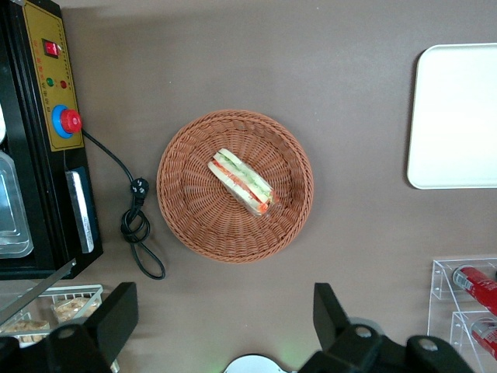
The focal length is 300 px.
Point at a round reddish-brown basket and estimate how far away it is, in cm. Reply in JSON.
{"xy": [194, 217], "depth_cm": 61.8}
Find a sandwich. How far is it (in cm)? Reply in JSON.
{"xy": [241, 183], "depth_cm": 51.6}
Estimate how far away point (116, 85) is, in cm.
57.9
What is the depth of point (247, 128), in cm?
56.5
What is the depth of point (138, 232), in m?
0.647
